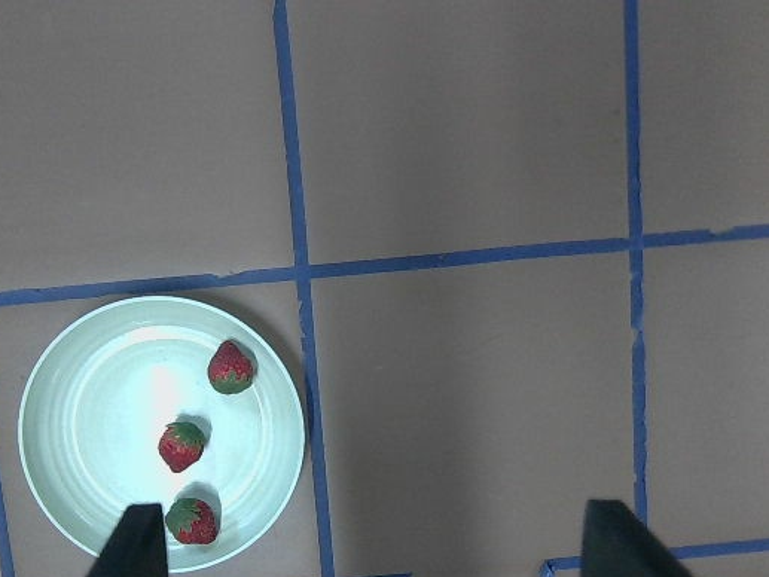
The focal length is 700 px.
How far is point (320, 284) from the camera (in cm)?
49.6
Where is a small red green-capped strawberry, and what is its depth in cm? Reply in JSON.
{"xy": [189, 519], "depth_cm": 48.5}
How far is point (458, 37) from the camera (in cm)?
47.5
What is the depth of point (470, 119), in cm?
48.2
